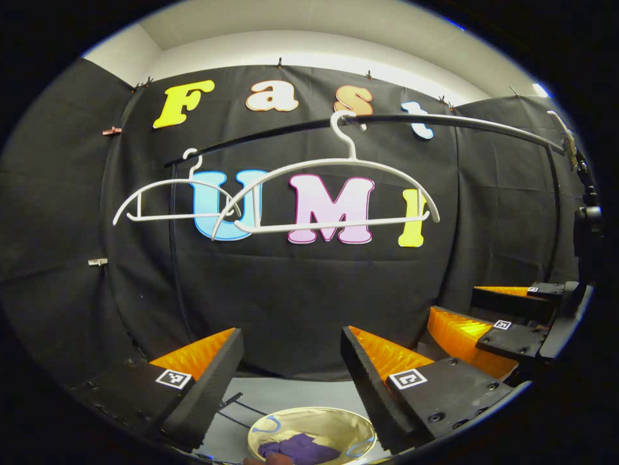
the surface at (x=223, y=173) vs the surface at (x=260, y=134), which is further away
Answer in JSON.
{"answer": "surface at (x=223, y=173)"}
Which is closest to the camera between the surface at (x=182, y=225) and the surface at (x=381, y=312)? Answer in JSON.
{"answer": "surface at (x=182, y=225)"}
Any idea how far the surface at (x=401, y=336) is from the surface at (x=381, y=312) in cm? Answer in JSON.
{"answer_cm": 29}
